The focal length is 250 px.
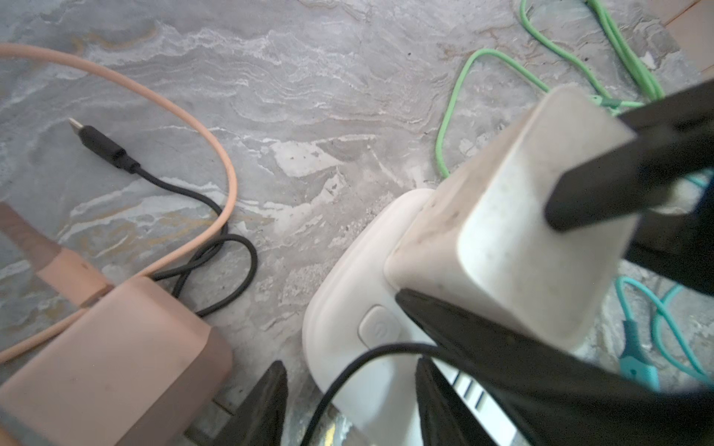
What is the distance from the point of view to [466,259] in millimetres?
50

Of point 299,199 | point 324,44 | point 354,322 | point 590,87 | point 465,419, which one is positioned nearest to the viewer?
point 465,419

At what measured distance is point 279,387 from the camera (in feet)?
0.28

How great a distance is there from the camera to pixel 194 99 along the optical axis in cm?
13.0

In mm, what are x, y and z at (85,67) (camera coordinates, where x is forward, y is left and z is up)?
(120, 127, 72)

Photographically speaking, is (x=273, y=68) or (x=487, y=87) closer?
(x=273, y=68)

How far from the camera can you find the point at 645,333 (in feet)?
0.57

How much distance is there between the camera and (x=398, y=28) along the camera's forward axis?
0.17 m

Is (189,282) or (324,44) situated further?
(324,44)

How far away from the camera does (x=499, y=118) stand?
18.1 cm

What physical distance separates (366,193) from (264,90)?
0.258ft

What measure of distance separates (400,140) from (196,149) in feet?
0.37

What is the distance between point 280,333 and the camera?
0.12 meters

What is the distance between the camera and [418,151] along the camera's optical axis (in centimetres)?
15.8

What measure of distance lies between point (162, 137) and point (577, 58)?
0.31m

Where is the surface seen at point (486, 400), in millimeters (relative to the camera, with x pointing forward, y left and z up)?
(101, -55, -65)

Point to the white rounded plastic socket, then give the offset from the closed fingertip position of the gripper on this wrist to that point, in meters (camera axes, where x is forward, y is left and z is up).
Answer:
(339,305), offset (0.003, 0.004, 0.023)

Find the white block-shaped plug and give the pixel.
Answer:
(436, 216)

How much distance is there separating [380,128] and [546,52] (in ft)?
0.58
